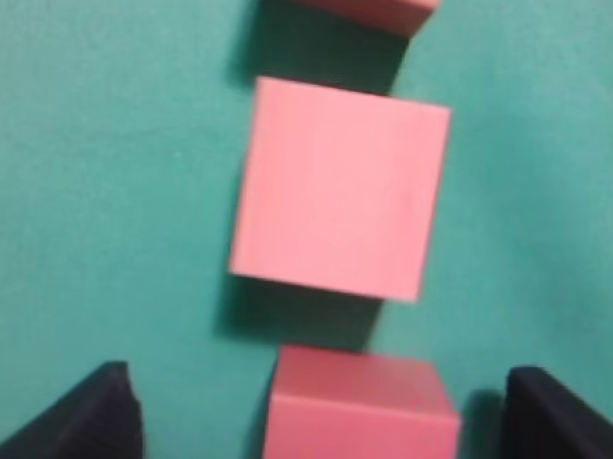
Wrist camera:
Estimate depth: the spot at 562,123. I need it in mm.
Relative to the camera, the spot at 562,123 sits at a depth of 129 mm.
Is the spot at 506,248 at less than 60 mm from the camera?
No
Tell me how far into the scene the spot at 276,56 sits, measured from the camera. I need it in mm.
The distance between the lens and the spot at 276,56 is 128 mm.
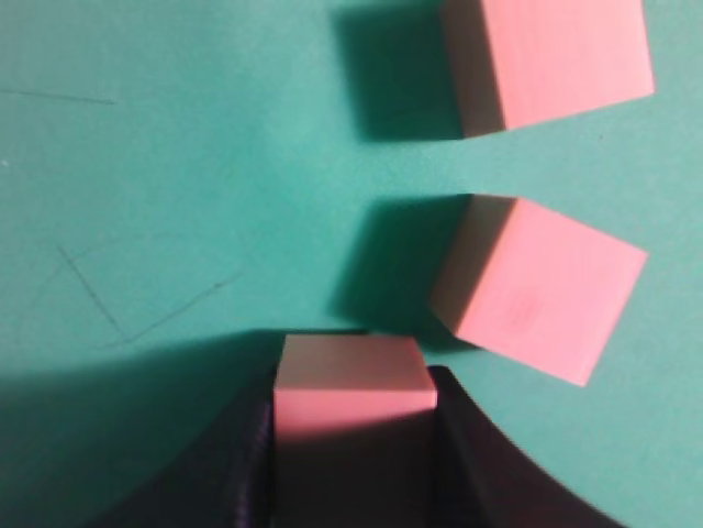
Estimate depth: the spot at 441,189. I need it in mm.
Relative to the camera, the spot at 441,189 sits at a depth of 135 mm.
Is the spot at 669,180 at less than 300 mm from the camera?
Yes
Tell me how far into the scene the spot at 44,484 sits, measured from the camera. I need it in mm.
The distance between the lens and the spot at 44,484 is 139 mm.
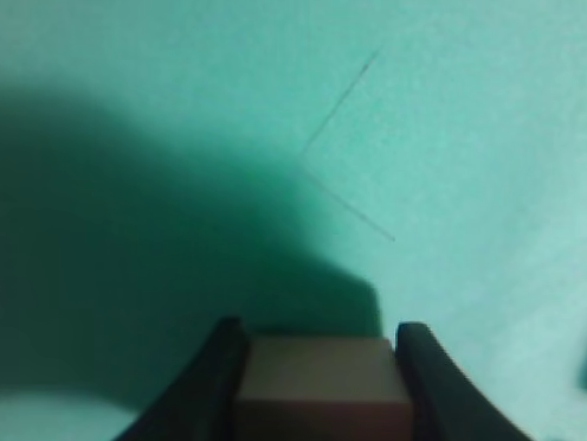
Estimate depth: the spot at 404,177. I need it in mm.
Relative to the camera, the spot at 404,177 sits at a depth of 127 mm.
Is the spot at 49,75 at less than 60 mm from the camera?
No
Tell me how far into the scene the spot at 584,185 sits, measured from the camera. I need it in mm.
The distance between the lens and the spot at 584,185 is 129 mm.
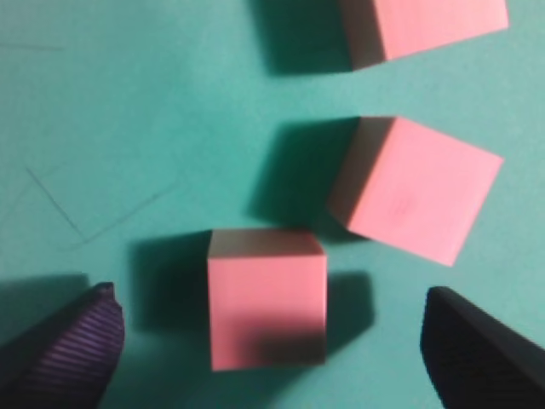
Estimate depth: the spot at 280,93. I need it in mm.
Relative to the camera, the spot at 280,93 sits at a depth of 126 mm.
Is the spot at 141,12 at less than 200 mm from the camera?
Yes
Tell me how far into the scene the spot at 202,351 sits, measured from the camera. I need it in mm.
The distance between the lens and the spot at 202,351 is 141 mm.
